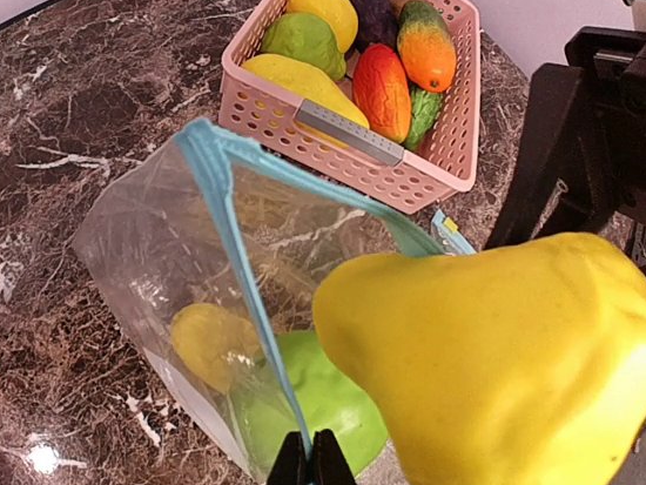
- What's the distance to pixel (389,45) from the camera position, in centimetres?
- 38.7 cm
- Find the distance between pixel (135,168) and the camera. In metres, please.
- 0.287 m
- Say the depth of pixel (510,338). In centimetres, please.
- 7.0 cm
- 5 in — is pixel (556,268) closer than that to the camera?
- yes
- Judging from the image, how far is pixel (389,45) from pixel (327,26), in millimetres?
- 99 mm
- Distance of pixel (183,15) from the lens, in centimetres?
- 35.3 cm
